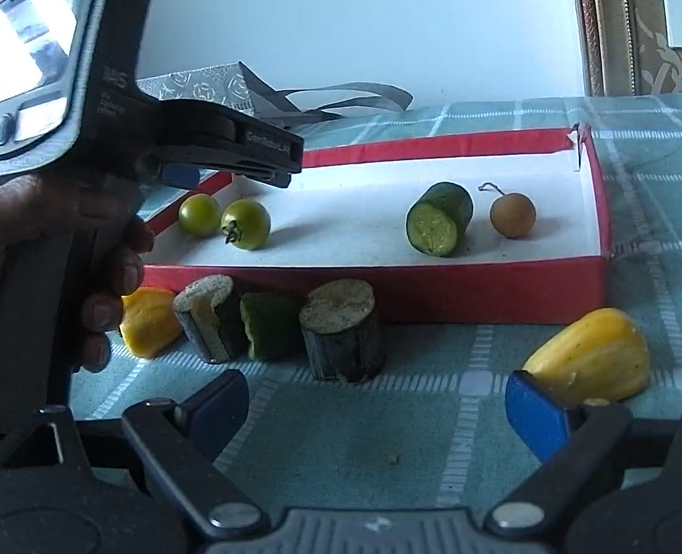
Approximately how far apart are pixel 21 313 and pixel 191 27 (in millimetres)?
852

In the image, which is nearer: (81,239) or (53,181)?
(53,181)

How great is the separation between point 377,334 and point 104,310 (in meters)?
0.111

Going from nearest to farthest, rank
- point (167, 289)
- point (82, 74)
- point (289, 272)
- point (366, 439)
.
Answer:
1. point (82, 74)
2. point (366, 439)
3. point (289, 272)
4. point (167, 289)

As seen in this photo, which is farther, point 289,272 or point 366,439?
point 289,272

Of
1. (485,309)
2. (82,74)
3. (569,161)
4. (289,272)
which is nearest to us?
(82,74)

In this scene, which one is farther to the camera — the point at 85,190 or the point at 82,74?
the point at 85,190

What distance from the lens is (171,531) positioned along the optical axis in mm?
54

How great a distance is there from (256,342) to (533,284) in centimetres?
12.5

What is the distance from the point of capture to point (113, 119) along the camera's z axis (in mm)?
145

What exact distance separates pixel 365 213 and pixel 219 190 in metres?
0.155

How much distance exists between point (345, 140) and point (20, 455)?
1.681ft

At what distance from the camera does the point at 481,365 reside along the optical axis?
19.4cm

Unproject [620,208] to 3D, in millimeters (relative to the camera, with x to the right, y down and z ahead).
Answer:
(179, -43, 271)

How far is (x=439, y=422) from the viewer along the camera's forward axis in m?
0.175

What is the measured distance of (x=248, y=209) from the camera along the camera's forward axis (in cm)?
34.5

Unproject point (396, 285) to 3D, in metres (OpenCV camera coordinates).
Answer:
(0.025, 0.004, 0.213)

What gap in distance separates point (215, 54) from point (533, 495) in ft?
3.053

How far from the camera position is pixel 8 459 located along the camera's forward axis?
0.067 m

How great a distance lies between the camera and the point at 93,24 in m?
0.120

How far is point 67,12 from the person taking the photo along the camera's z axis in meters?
0.121

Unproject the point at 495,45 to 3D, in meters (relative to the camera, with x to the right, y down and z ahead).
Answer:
(0.233, -0.357, 0.656)

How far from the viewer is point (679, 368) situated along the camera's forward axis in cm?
15.6
